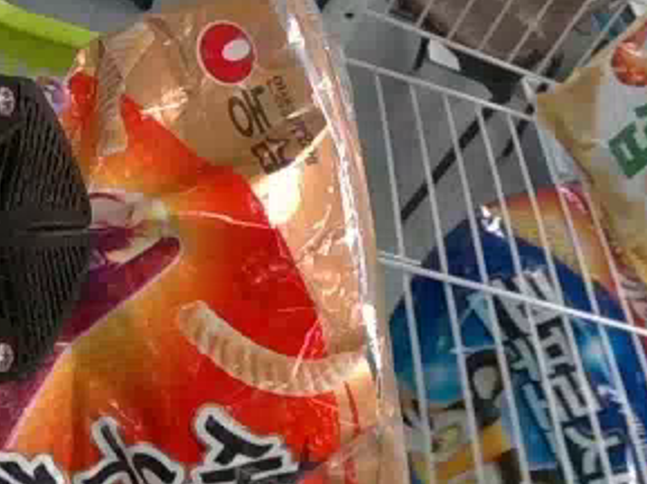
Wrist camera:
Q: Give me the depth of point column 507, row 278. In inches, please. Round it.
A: 21in
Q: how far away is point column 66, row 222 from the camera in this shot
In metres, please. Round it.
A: 0.17m
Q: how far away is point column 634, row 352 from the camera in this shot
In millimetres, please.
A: 483mm
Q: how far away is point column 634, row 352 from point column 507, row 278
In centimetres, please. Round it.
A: 9cm
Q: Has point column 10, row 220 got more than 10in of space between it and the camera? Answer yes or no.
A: No
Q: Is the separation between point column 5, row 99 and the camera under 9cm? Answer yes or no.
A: No
